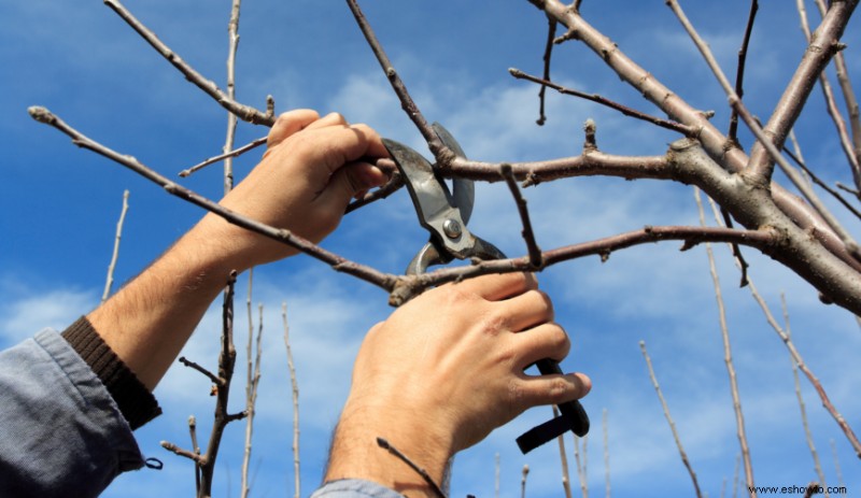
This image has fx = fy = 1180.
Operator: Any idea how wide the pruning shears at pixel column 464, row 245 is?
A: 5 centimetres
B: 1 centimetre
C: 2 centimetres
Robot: A
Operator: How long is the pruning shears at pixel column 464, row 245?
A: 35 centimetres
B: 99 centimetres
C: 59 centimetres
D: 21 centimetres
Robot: D
